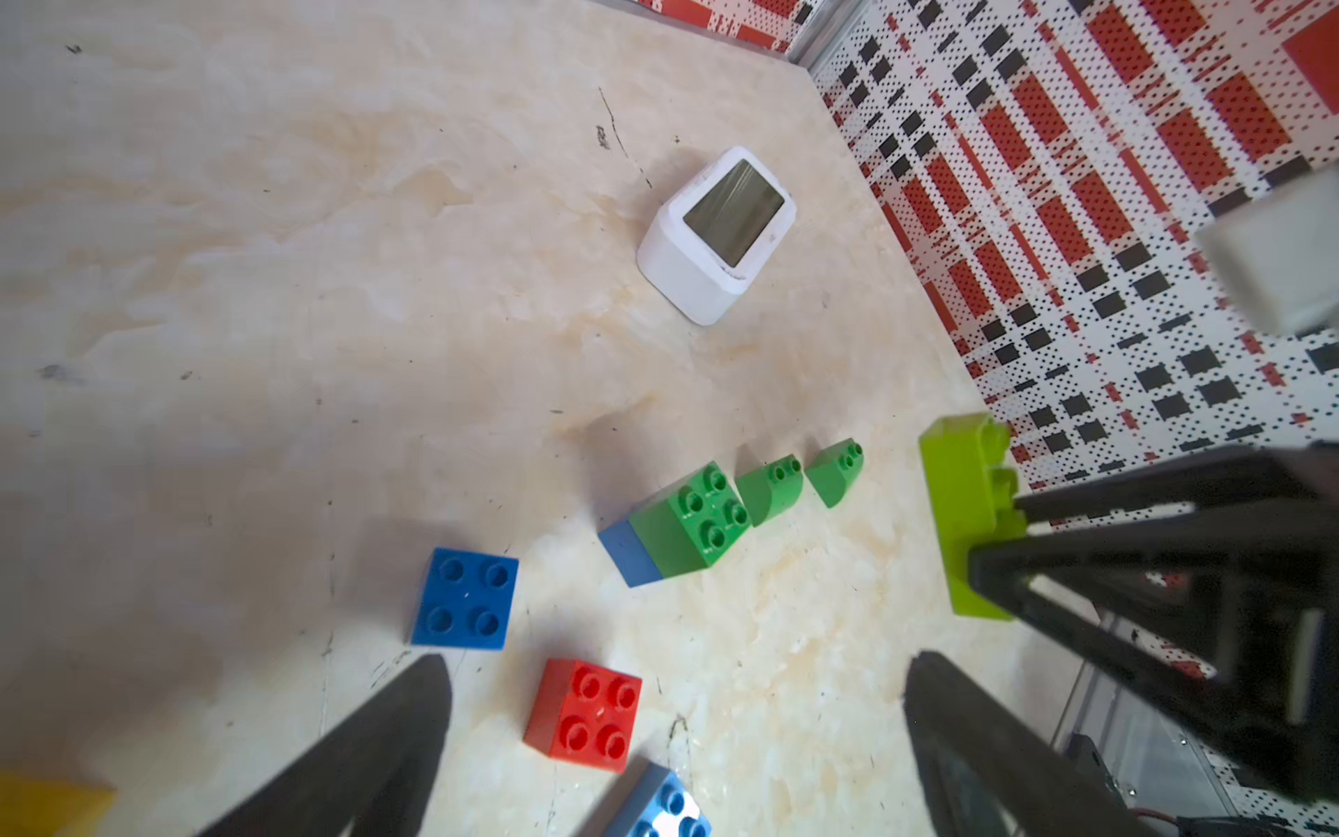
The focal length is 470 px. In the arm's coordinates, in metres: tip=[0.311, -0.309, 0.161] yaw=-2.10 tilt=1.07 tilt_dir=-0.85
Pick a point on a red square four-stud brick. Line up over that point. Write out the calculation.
Red square four-stud brick: pixel (584, 713)
Where the gripper would land: (509, 690)
Error right in the picture ≈ 0.021 m
Error up in the picture ≈ -0.008 m
Picture right, in the arm's axes = (cos(yaw), sin(yaw)) = (cos(-2.10), sin(-2.10)) = (-0.505, -0.863)
Picture up, in the arm's axes = (-sin(yaw), cos(yaw)) = (0.863, -0.505)
Move = error right * picture right + error up * picture up = 0.021 * (-0.505, -0.863) + (-0.008) * (0.863, -0.505) = (-0.018, -0.014) m
New position = tip + move = (0.311, -0.309) + (-0.018, -0.014) = (0.293, -0.323) m
Length of the move = sqrt((-0.018)^2 + (-0.014)^2) = 0.023 m
Lined up before the move (within 0.02 m)? 0.023 >= 0.02, so no
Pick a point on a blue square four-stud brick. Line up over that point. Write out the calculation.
Blue square four-stud brick: pixel (468, 598)
Where the gripper would land: (509, 690)
Error right in the picture ≈ -0.029 m
Error up in the picture ≈ 0.028 m
Picture right, in the arm's axes = (cos(yaw), sin(yaw)) = (cos(-2.10), sin(-2.10)) = (-0.505, -0.863)
Picture up, in the arm's axes = (-sin(yaw), cos(yaw)) = (0.863, -0.505)
Move = error right * picture right + error up * picture up = -0.029 * (-0.505, -0.863) + 0.028 * (0.863, -0.505) = (0.039, 0.011) m
New position = tip + move = (0.311, -0.309) + (0.039, 0.011) = (0.350, -0.298) m
Length of the move = sqrt(0.039^2 + 0.011^2) = 0.041 m
Lined up before the move (within 0.02 m)? 0.041 >= 0.02, so no
